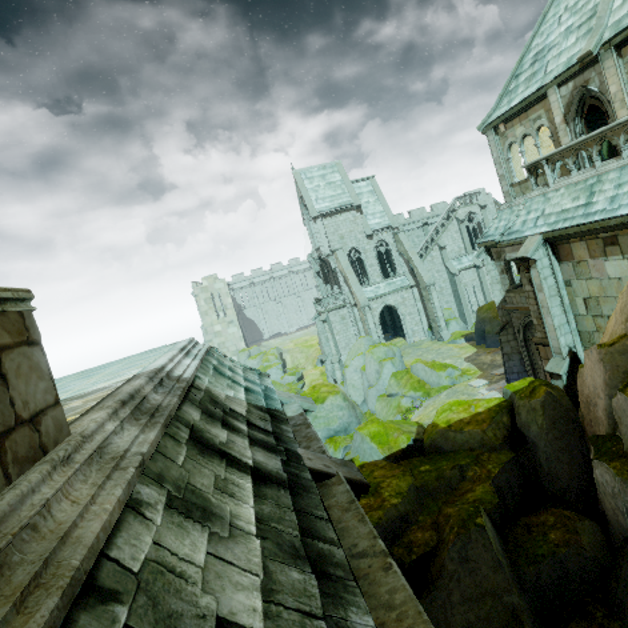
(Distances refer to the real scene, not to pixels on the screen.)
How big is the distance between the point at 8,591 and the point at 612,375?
11.0 meters

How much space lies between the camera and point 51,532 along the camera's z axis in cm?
204

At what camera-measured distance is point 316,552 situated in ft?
10.9

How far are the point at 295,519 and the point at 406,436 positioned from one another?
9.85 metres

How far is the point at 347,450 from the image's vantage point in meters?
15.4

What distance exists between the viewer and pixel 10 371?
8.06 ft

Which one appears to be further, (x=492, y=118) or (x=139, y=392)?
(x=492, y=118)

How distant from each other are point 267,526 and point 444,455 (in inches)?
398

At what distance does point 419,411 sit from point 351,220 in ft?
77.7

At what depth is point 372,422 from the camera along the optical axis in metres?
14.1

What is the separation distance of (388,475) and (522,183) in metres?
15.1

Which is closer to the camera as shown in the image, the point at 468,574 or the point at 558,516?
the point at 468,574

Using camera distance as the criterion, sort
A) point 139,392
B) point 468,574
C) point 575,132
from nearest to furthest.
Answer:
point 139,392 < point 468,574 < point 575,132

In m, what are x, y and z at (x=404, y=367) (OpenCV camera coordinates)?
(7.52, 4.22, 34.65)

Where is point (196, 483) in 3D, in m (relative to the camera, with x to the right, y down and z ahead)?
(-0.83, 1.21, 3.31)

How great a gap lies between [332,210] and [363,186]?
5768 millimetres

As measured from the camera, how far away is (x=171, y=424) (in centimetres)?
400

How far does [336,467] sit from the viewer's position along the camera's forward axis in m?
5.57

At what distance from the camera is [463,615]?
8.37 m

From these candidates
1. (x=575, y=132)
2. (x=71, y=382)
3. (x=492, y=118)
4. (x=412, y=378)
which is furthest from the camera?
(x=412, y=378)

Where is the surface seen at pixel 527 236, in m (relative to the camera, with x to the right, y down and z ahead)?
(7.81, -2.83, 14.71)

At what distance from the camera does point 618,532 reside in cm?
909

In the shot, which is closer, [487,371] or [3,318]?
[3,318]
